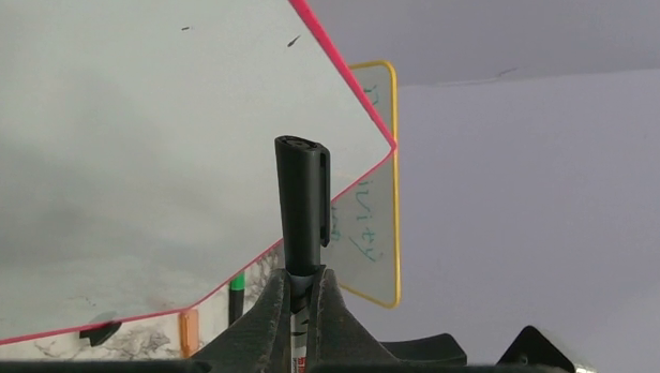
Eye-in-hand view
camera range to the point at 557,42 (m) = 0.773
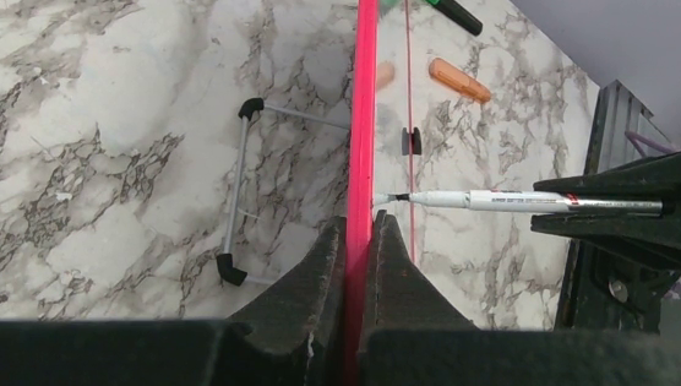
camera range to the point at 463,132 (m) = 0.574
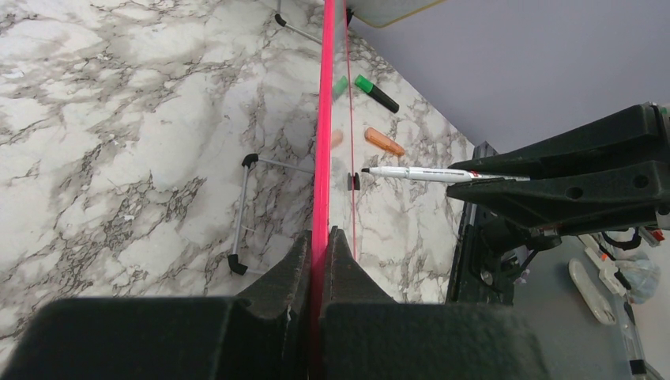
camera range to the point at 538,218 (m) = 0.259
